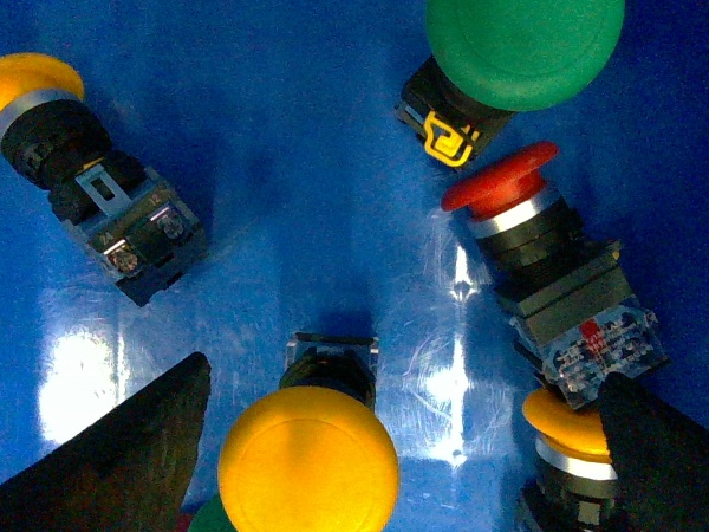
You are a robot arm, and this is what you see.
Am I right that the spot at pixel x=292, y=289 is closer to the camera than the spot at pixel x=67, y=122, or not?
no
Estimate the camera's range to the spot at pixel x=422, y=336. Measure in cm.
16.5 centimetres
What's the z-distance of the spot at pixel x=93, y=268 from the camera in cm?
17.1 centimetres
